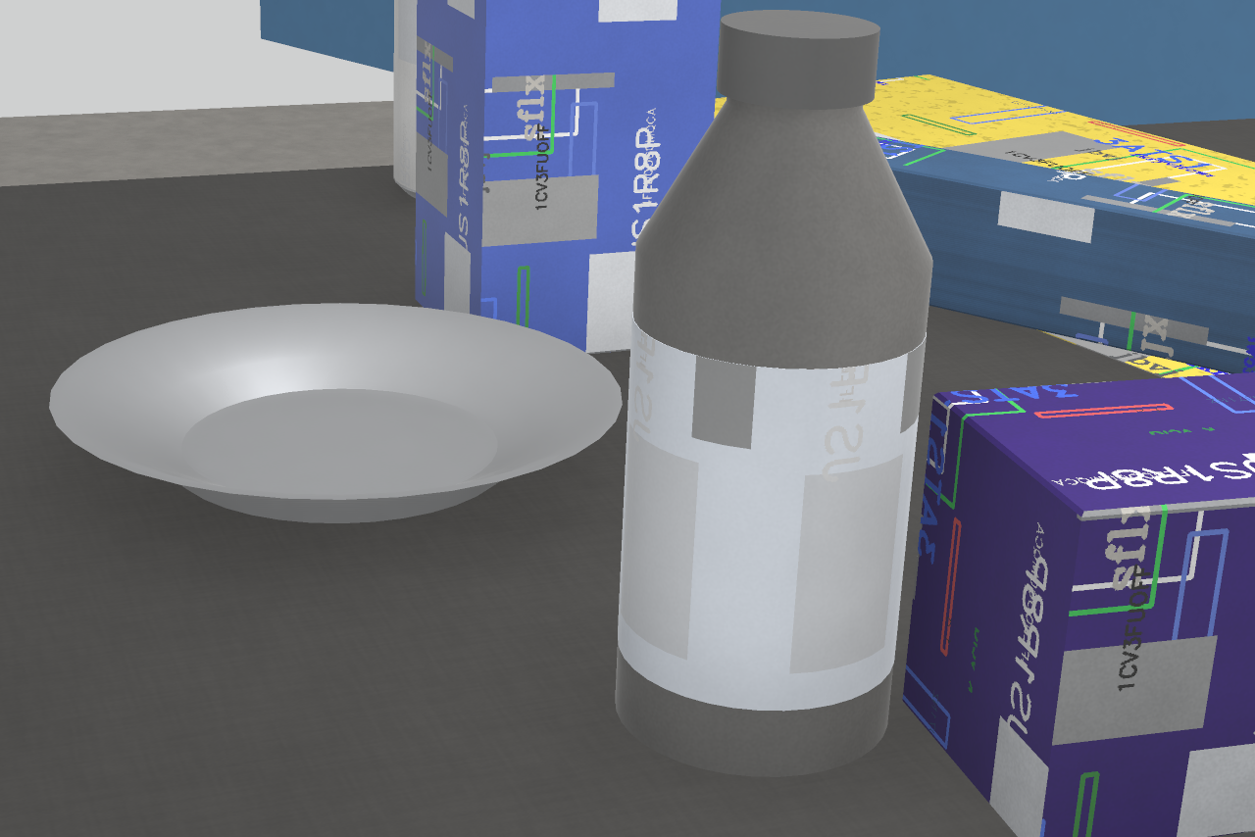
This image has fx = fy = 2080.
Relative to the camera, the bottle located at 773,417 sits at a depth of 15.2 inches.
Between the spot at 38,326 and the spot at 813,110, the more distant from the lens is the spot at 38,326.
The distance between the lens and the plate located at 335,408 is 23.1 inches.
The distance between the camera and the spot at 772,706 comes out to 16.1 inches.
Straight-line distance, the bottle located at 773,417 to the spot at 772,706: 2.4 inches.
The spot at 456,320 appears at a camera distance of 24.3 inches.
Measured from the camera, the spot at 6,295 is 26.8 inches away.
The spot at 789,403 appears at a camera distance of 15.2 inches.
